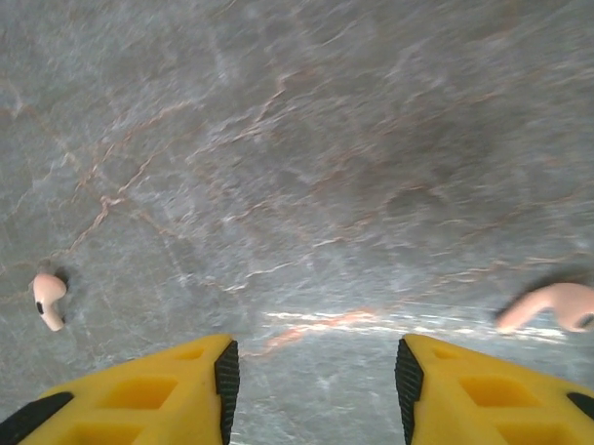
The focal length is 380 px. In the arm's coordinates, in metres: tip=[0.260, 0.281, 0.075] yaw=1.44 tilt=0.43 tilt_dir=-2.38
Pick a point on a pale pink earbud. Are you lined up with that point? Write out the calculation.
Pale pink earbud: at (49, 288)
Where the gripper would land: (368, 272)
Offset right in the image ≈ -0.159 m
Offset up in the image ≈ -0.023 m
Image right, in the arm's axes = (cos(yaw), sin(yaw)) = (cos(1.44), sin(1.44)) = (0.130, 0.991)
Image up, in the arm's axes = (-sin(yaw), cos(yaw)) = (-0.991, 0.130)
Move = offset right × image right + offset up × image up = -0.159 × (0.130, 0.991) + (-0.023) × (-0.991, 0.130) = (0.002, -0.161) m
Target = tip + move = (0.260, 0.281) + (0.002, -0.161) = (0.262, 0.120) m
Length of the move = √(0.002² + (-0.161)²) = 0.161 m
Lined up (within 0.02 m)? 0.161 ≥ 0.02, so no
